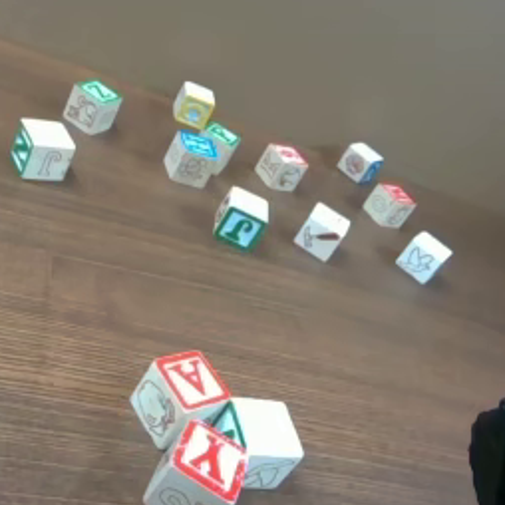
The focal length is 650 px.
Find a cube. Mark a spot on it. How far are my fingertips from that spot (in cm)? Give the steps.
Where the fingertips would meet: at (175, 431), depth ≈ 9.5 cm
Cube: at (195, 482), depth ≈ 25.4 cm
Forward = object depth - fingertip depth = 25.4 - 9.5 = 15.9 cm
Right of the fingertips ≈ 0.6 cm
Down from the fingertips ≈ 7.6 cm
Straight-line distance = √(forward² + right² + down²) = √(15.9² + 0.6² + 7.6²) = 17.6 cm
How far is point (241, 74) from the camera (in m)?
0.624
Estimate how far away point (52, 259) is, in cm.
36.7
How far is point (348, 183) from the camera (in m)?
0.643
